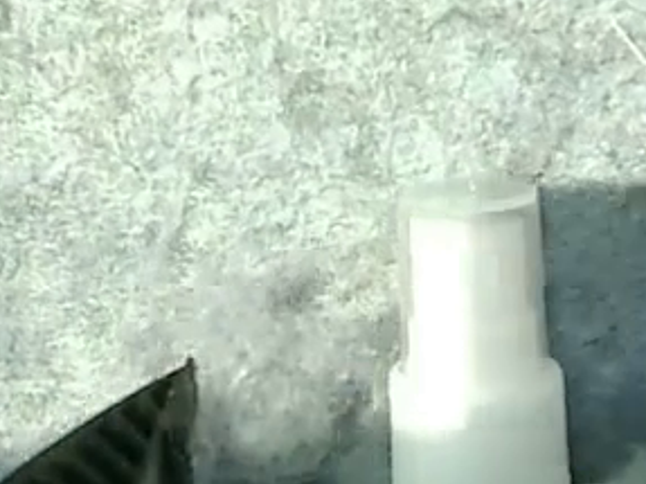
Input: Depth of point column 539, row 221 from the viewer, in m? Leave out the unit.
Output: 0.139
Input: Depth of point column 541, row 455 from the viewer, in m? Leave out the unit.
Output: 0.131
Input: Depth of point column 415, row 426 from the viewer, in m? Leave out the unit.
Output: 0.130
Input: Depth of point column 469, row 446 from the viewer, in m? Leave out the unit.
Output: 0.128
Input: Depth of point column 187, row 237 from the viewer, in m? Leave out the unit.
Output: 0.141
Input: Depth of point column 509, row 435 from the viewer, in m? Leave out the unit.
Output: 0.129
